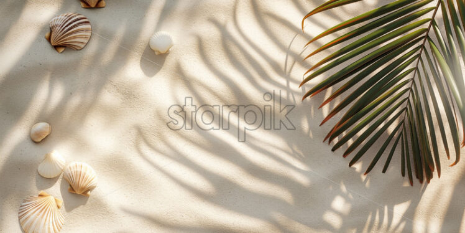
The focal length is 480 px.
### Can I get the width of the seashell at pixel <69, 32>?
Looks like 5.9cm.

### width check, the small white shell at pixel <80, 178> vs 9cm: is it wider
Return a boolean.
False

